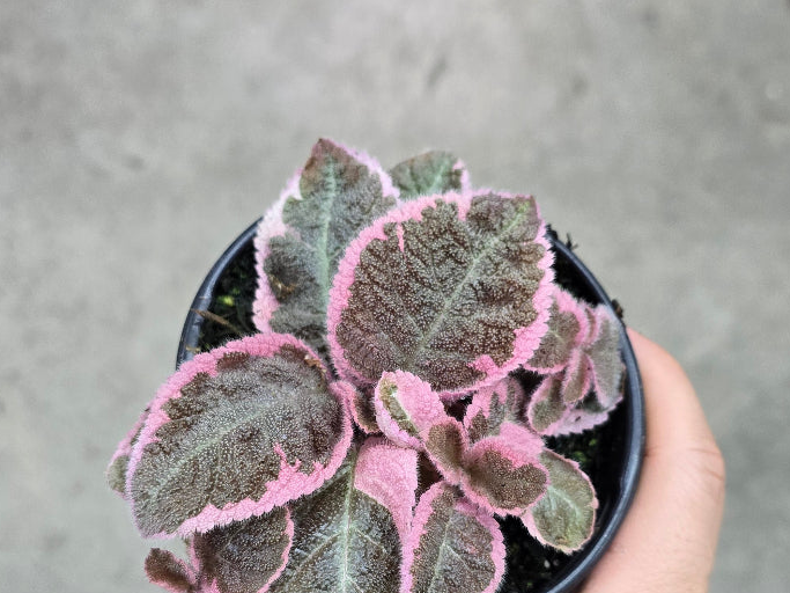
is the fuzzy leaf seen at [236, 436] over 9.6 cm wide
No.
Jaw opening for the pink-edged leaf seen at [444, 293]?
About 3.8 cm.
